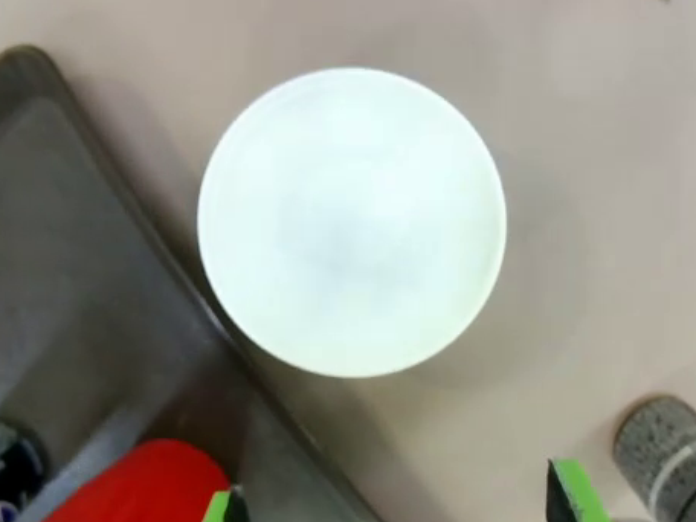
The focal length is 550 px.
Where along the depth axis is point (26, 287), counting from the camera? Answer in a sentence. The camera is separated from point (26, 287) by 252 millimeters.
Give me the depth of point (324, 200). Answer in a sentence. The photo places point (324, 200) at a depth of 195 millimeters.
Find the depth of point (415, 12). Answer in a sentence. The camera sees point (415, 12) at a depth of 227 millimeters.
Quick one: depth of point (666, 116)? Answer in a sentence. Point (666, 116) lies at roughly 231 millimeters from the camera.
